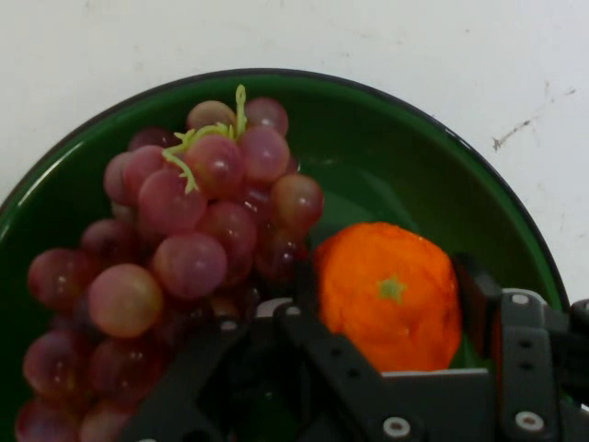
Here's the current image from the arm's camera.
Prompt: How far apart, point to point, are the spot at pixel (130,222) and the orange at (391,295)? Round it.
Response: About 10 cm.

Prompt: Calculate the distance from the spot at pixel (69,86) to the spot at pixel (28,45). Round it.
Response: About 3 cm.

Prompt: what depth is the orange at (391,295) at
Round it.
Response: About 17 cm.

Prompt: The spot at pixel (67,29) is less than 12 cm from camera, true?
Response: No.

